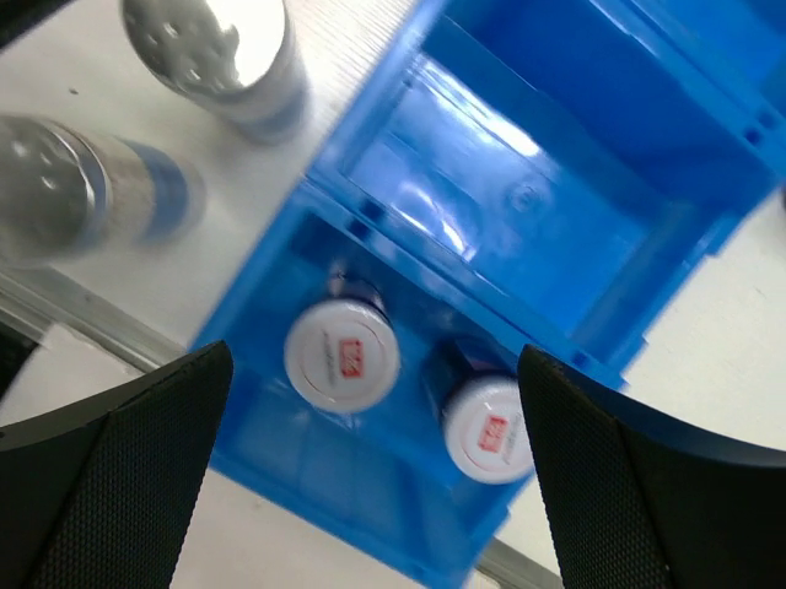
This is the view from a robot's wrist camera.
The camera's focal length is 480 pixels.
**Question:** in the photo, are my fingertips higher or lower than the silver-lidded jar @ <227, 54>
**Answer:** lower

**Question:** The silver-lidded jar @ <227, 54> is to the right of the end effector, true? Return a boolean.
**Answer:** false

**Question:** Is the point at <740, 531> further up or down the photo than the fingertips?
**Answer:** down

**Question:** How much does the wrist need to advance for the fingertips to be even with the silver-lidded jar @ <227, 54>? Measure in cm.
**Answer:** 10.0 cm

